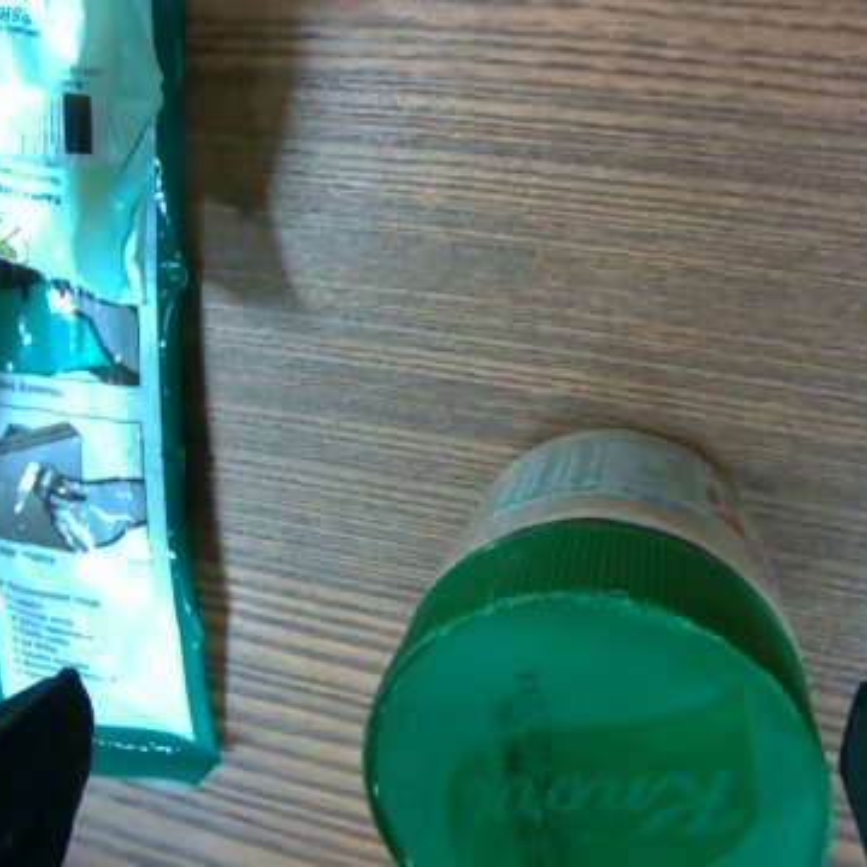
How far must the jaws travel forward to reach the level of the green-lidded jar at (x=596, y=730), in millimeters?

7 mm

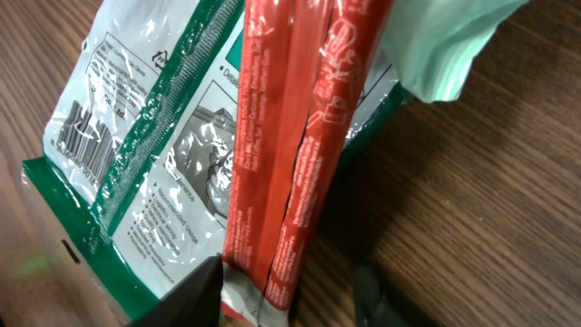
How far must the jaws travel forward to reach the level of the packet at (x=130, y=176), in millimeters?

45 mm

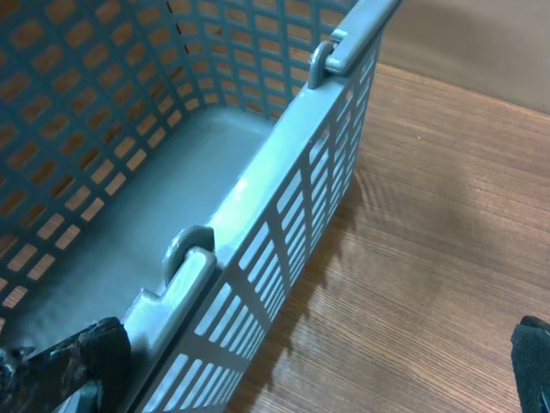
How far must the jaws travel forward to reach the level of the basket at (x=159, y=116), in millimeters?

377 mm

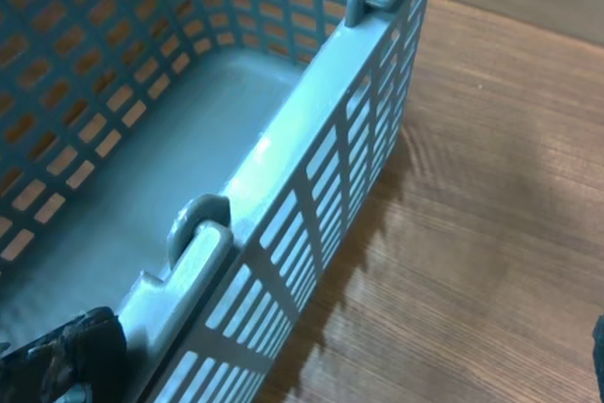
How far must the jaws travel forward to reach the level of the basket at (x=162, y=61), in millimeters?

373 mm

